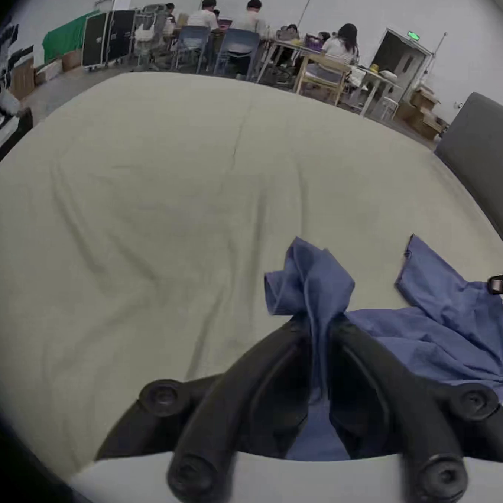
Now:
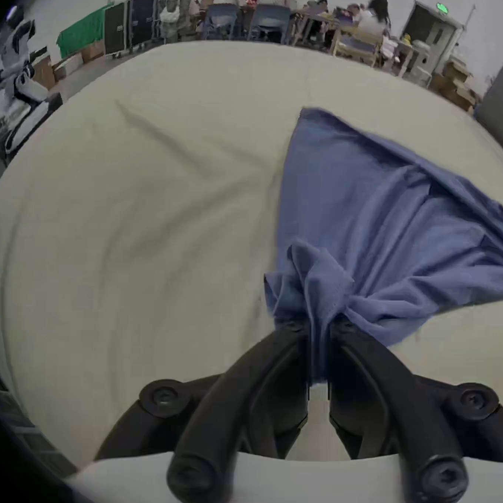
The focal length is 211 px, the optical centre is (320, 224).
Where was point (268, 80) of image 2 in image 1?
[197, 136]
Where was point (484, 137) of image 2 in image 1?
[445, 177]
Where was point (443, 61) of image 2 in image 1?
[411, 89]
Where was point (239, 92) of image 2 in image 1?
[158, 158]
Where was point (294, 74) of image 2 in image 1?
[230, 125]
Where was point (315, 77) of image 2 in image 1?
[253, 126]
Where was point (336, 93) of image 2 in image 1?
[269, 150]
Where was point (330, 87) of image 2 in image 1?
[265, 142]
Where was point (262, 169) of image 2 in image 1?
[155, 284]
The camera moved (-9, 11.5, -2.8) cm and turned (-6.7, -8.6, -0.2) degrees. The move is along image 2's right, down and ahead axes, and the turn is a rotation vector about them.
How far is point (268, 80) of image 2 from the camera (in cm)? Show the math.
Match in image 1: (197, 136)
Lens distortion: too large to triangulate
Depth by eye ≈ 45.1 cm
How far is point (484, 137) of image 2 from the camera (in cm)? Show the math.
Match in image 1: (445, 177)
Lens distortion: too large to triangulate
Depth by eye ≈ 79.3 cm
